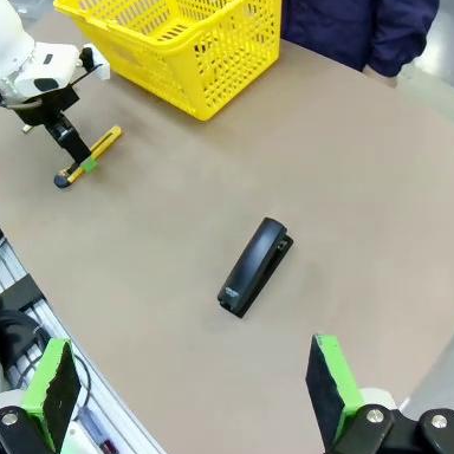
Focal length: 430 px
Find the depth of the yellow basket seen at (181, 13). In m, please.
0.830 meters.
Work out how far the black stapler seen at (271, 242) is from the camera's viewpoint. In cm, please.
48.3 centimeters.
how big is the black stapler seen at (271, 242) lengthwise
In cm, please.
11.7 centimeters.
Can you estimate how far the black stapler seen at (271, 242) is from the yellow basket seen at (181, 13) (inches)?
22.8 inches.
